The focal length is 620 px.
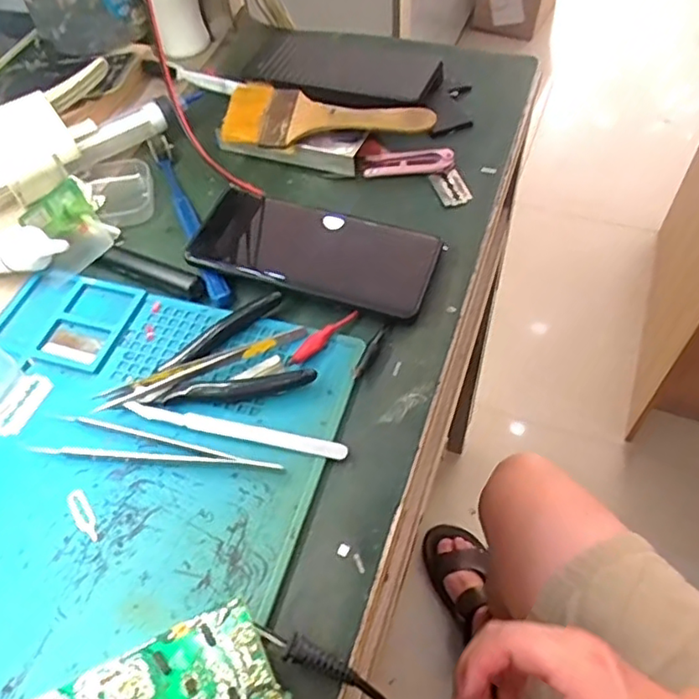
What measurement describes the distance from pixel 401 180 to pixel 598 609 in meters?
0.369

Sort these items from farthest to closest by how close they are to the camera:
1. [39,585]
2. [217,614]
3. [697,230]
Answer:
[697,230] > [39,585] > [217,614]

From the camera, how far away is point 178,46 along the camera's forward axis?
0.593 m

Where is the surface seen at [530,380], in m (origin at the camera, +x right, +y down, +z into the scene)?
(0.360, 0.062, 1.224)

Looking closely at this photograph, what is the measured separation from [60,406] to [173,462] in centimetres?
8.5

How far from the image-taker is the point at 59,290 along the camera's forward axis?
430 millimetres

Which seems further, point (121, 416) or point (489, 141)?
point (489, 141)

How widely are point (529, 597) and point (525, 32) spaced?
6.749 ft

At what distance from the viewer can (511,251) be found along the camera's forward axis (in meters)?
1.495

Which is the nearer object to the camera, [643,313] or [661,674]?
[661,674]

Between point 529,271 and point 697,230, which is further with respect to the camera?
point 529,271

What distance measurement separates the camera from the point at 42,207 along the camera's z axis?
46.4cm

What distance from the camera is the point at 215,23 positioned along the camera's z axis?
60.7cm

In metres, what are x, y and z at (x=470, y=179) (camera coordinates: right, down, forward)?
(0.092, -0.130, 0.471)

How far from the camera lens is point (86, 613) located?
30.7 centimetres

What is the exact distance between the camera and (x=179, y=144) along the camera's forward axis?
1.677 feet

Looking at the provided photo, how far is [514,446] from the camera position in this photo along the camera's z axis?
1.200m

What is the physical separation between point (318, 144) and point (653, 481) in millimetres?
840

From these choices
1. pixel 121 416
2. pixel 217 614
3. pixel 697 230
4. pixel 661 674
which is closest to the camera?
pixel 217 614

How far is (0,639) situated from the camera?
0.303 meters

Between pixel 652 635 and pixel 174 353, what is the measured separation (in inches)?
16.25

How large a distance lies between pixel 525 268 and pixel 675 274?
365mm

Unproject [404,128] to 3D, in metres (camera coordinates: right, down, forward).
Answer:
(0.041, -0.166, 0.462)
